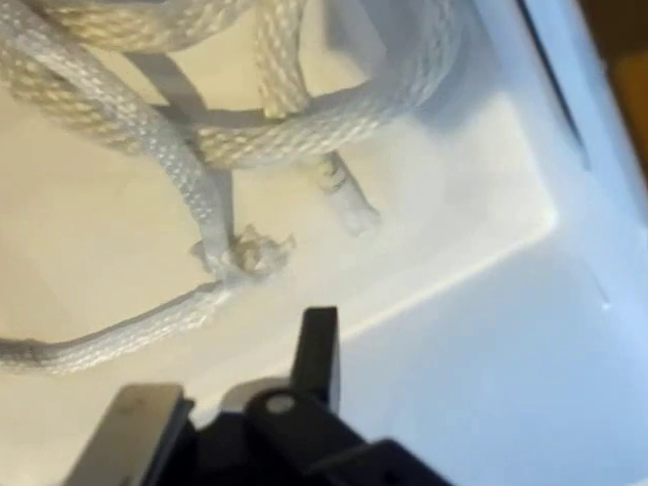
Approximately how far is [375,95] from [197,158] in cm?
8.7

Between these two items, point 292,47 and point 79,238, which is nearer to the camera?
point 292,47

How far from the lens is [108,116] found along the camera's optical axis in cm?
34.2

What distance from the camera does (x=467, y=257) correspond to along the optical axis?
0.369m

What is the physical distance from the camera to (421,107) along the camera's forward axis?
0.340m

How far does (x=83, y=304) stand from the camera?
0.395 m

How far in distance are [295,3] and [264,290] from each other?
145mm

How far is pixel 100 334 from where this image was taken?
1.317 ft

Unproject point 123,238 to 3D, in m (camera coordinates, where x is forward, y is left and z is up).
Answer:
(0.377, 0.097, 0.002)

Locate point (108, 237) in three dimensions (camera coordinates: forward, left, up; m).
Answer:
(0.377, 0.105, 0.002)

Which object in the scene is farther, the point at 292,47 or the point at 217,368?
the point at 217,368

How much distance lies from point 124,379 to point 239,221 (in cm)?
11.5

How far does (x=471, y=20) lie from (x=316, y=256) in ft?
0.441

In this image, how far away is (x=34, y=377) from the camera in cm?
41.9

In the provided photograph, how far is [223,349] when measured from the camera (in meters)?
0.402

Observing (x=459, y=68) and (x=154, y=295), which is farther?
(x=154, y=295)

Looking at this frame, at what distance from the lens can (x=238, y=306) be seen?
393 millimetres

